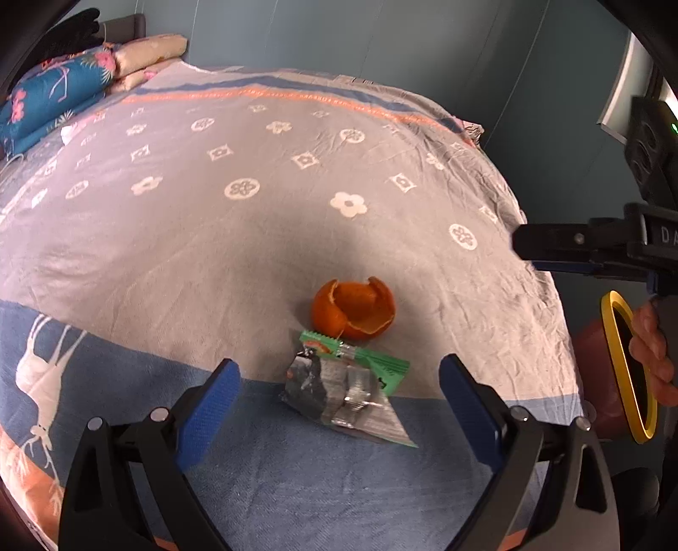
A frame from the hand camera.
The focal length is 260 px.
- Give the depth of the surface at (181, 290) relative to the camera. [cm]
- 19.4 cm
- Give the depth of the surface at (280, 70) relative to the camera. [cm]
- 102.9 cm
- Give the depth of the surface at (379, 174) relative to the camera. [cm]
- 36.8 cm
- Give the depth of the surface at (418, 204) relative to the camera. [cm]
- 34.7 cm
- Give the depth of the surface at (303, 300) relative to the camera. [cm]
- 21.5 cm
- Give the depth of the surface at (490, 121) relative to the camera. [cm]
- 116.7 cm
